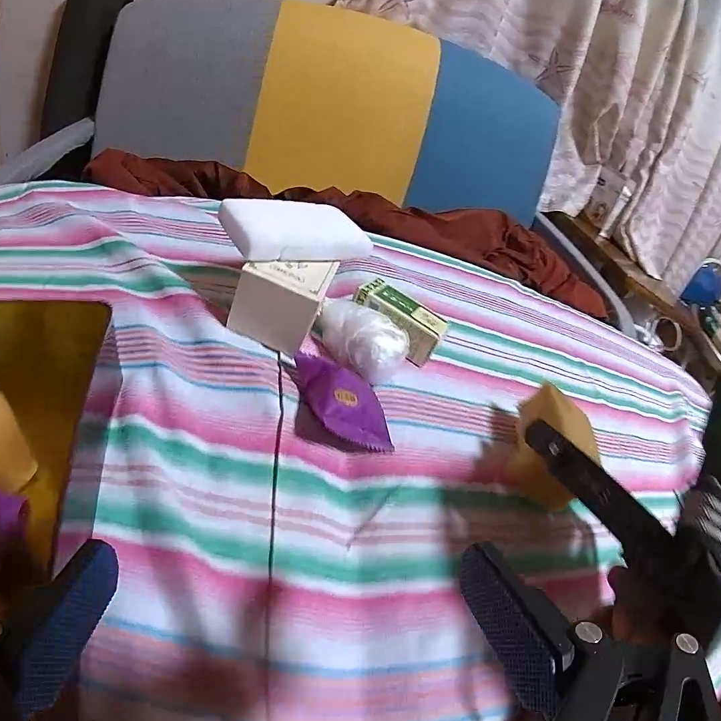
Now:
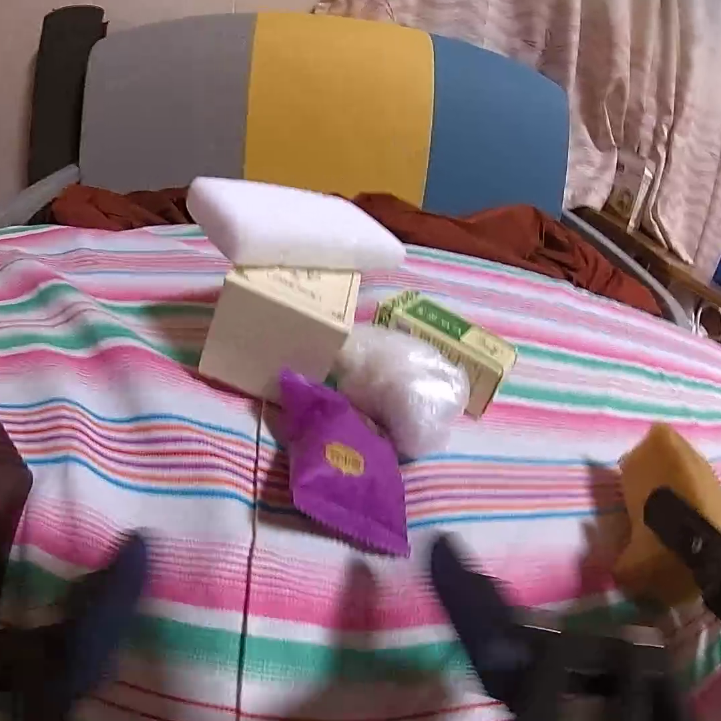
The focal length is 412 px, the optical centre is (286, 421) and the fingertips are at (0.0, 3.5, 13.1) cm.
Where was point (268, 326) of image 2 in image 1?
[270, 299]
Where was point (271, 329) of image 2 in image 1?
[272, 302]
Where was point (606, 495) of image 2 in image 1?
[503, 429]
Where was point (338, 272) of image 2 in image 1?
[321, 262]
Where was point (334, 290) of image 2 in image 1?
[316, 274]
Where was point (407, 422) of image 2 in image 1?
[369, 362]
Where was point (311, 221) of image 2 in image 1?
[305, 227]
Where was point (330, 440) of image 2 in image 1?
[336, 388]
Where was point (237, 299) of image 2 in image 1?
[250, 281]
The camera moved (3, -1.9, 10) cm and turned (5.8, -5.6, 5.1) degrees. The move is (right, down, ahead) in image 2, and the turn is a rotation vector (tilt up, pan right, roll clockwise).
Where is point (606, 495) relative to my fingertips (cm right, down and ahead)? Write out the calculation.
Same point in image 1: (503, 429)
Lens distortion: too large to triangulate
Estimated depth ≈ 15.8 cm
Right of the camera ≈ 16.1 cm
Down from the camera ≈ 3.7 cm
Offset = (right, down, depth) − fingertips = (16.1, 3.7, 15.8) − (0.0, 3.5, 13.1) = (16.1, 0.2, 2.7) cm
Between the fingers? no
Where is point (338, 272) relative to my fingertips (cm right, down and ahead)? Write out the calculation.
Same point in image 1: (321, 262)
Lens distortion: too large to triangulate
Estimated depth ≈ 17.0 cm
Right of the camera ≈ 2.3 cm
Down from the camera ≈ -6.5 cm
Offset = (right, down, depth) − fingertips = (2.3, -6.5, 17.0) − (0.0, 3.5, 13.1) = (2.3, -10.0, 3.9) cm
Between the fingers? no
